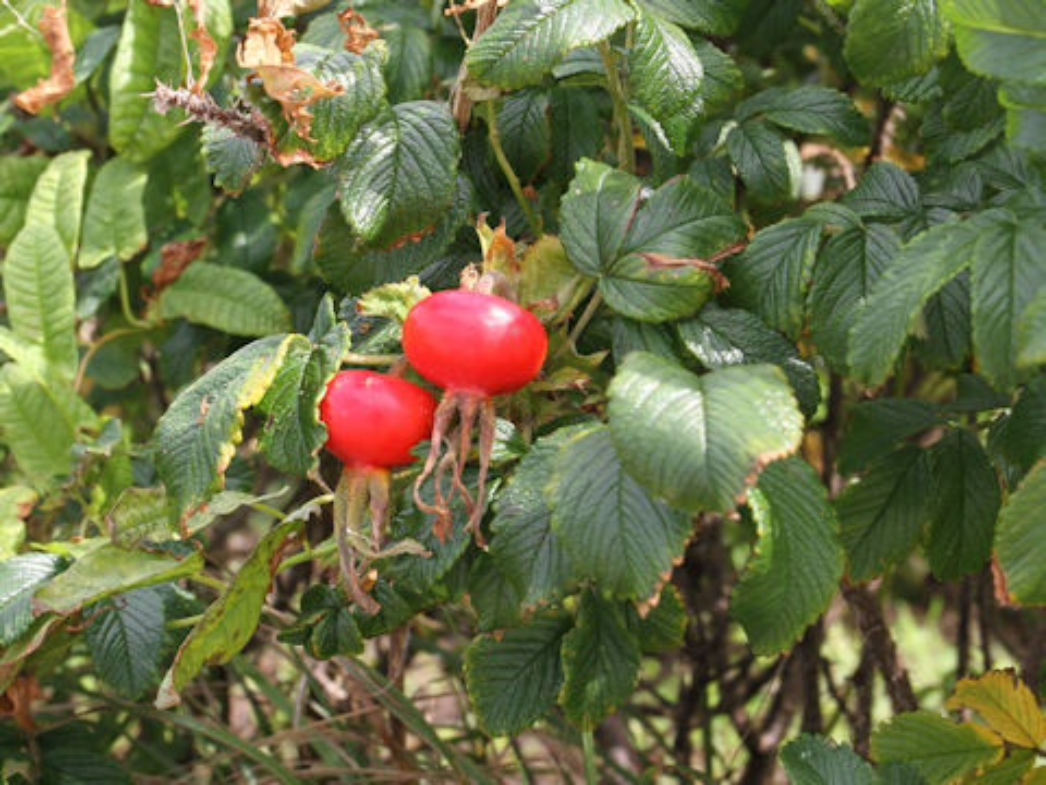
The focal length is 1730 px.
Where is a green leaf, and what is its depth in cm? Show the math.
Pixel: (700, 428)
Edge pixels: (611, 421), (800, 435)
Size in pixels = sqrt((800 - 611)**2 + (435 - 421)**2) = 190 px
Physical size ~ 3.0 cm
Distance from the camera = focal length * physical size / size in pixels = 1730 * 3.0 / 190 = 27.3 cm
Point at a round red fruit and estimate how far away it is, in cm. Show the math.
Pixel: (473, 343)
Edge pixels: (404, 330), (543, 354)
Size in pixels = sqrt((543 - 404)**2 + (354 - 330)**2) = 141 px
Physical size ~ 2.4 cm
Distance from the camera = focal length * physical size / size in pixels = 1730 * 2.4 / 141 = 29.4 cm
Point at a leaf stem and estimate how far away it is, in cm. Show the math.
Pixel: (508, 171)
Edge pixels: (484, 101), (539, 236)
Size in pixels = sqrt((539 - 484)**2 + (236 - 101)**2) = 146 px
Physical size ~ 3.0 cm
Distance from the camera = focal length * physical size / size in pixels = 1730 * 3.0 / 146 = 35.5 cm
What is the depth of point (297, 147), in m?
0.328
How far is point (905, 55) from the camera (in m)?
0.317
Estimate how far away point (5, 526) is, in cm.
39.0
